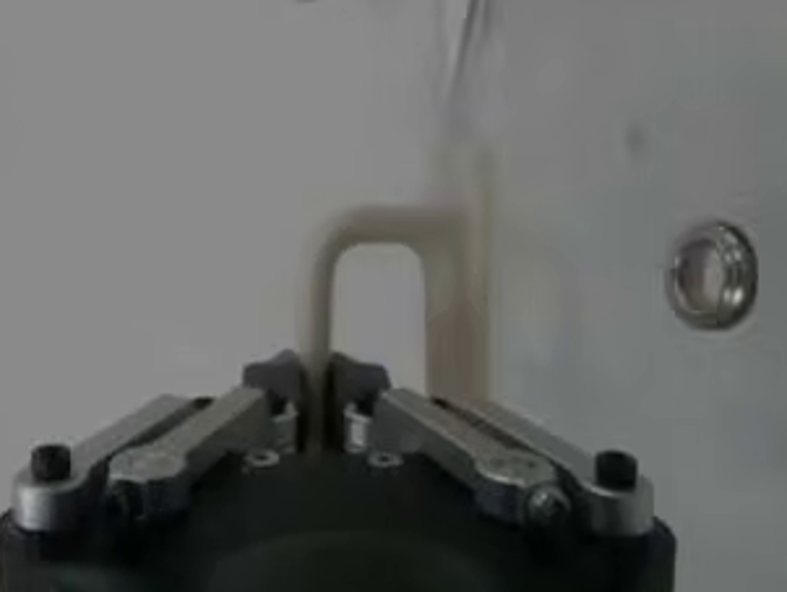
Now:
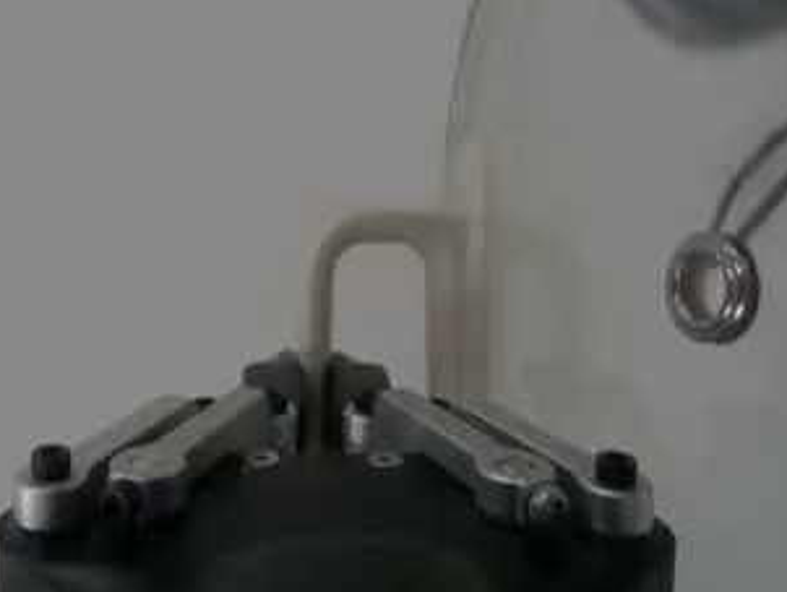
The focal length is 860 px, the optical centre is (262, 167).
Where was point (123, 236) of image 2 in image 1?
out of view
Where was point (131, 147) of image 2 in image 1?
out of view
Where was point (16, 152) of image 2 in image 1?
out of view
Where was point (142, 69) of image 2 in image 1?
out of view
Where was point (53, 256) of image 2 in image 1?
out of view
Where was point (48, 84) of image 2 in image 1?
out of view
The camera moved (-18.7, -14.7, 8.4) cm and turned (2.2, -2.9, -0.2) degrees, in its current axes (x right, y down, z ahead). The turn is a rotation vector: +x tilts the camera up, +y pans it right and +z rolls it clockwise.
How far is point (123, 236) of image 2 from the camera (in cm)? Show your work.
In image 1: out of view, so can't triangulate
Depth ≈ 51.2 cm
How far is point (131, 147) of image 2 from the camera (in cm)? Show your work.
In image 1: out of view, so can't triangulate
Depth ≈ 51.5 cm
